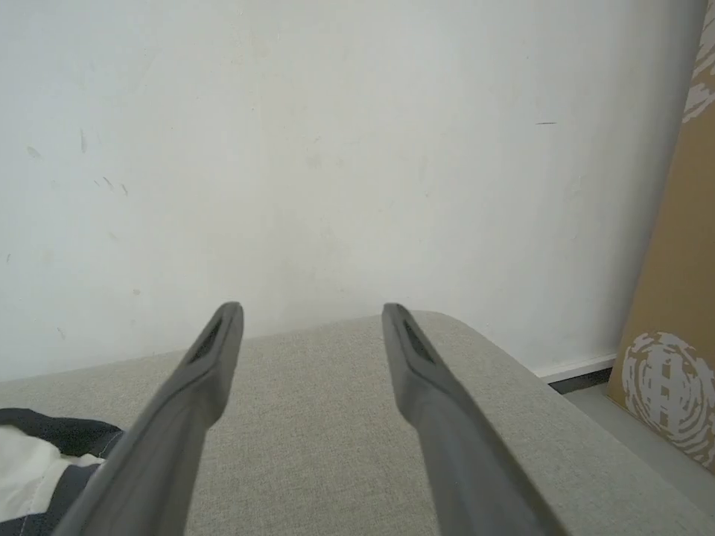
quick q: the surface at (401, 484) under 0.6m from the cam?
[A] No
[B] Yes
[B] Yes
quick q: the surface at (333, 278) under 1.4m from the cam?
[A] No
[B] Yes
[B] Yes
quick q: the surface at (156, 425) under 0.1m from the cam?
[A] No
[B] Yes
[B] Yes
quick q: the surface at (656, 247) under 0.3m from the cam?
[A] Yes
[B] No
[B] No
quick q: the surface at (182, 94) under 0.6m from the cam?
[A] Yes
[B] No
[A] Yes
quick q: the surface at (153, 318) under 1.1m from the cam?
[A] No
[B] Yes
[B] Yes
